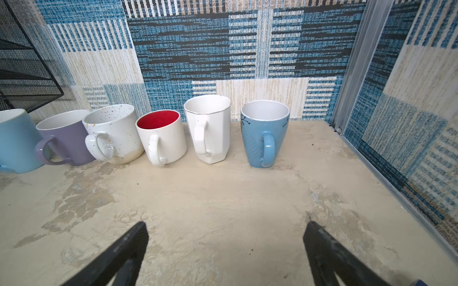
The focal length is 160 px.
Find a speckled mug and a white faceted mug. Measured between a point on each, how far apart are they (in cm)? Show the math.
Speckled mug: pixel (113, 142), depth ≈ 29.7 cm
White faceted mug: pixel (217, 141), depth ≈ 28.2 cm
Difference across the image ≈ 19.2 cm
Depth difference = 29.7 - 28.2 = 1.5 cm
Straight-line distance = √(difference across the image² + depth difference²) = √(19.2² + 1.5²) = 19.3 cm
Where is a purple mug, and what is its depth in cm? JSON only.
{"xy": [62, 131], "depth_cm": 29.6}
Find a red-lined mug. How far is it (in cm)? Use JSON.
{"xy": [169, 128], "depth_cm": 29.2}
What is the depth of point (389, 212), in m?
0.228
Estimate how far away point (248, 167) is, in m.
0.314
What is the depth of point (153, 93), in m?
0.485
